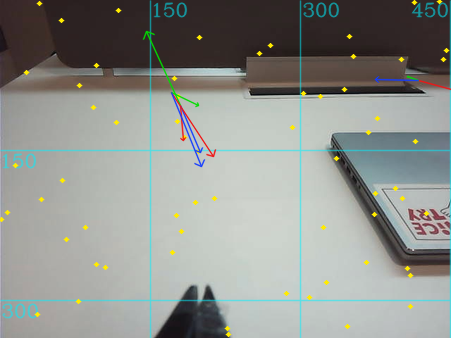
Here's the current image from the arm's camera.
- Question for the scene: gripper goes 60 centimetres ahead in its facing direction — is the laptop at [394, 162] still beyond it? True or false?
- false
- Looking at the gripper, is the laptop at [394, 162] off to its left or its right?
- Looks like right.
